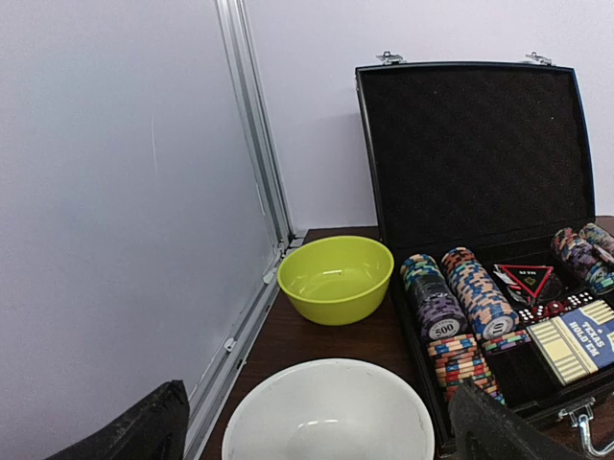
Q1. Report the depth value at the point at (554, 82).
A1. 293mm

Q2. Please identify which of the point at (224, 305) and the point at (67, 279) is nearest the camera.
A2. the point at (67, 279)

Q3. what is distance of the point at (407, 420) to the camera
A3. 163mm

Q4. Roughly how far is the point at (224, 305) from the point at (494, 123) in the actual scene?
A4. 373mm

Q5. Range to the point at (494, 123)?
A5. 309mm

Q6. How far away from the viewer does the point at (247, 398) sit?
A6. 191mm

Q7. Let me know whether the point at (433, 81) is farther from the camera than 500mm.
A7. no

